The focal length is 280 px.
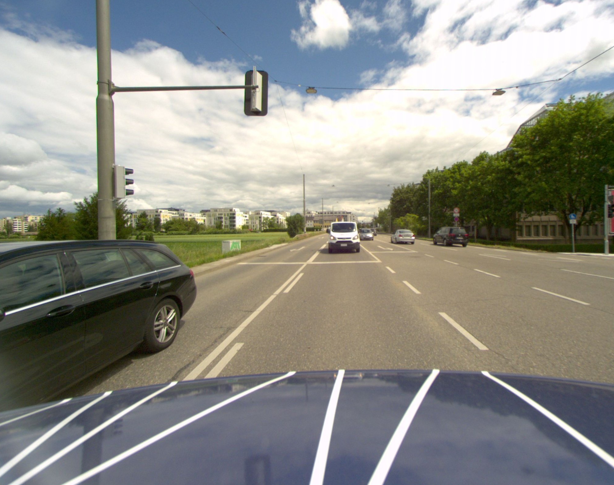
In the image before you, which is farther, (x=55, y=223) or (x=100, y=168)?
(x=55, y=223)

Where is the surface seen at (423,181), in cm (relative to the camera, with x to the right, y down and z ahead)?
(2208, -1142, 4921)

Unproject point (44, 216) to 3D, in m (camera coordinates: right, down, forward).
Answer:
(-18.30, -1.94, 22.47)

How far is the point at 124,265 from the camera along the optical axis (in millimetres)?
3665

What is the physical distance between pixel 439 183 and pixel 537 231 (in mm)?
16388

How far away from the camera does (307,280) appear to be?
9.26m

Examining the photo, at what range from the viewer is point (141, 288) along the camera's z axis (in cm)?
370

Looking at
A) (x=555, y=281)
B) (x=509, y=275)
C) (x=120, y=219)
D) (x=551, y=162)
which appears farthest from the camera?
(x=551, y=162)

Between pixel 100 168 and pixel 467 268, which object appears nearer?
pixel 100 168

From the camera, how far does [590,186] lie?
67.1 ft

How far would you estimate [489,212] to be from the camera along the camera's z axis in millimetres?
29786

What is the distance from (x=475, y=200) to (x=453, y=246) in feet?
42.7

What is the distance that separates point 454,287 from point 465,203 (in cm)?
3195

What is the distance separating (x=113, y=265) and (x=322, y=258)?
1235 cm

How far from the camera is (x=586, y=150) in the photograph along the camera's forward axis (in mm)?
20828

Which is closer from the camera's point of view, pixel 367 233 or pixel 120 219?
pixel 120 219

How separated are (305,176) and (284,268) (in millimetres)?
37559

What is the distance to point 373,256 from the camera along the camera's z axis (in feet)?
50.7

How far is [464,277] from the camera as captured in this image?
848 centimetres

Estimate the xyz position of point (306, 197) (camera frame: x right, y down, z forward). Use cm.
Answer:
(33, -774, 4791)

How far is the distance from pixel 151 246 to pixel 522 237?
46.6 m

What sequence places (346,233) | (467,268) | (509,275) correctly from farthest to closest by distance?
(346,233)
(467,268)
(509,275)

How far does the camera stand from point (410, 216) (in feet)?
209
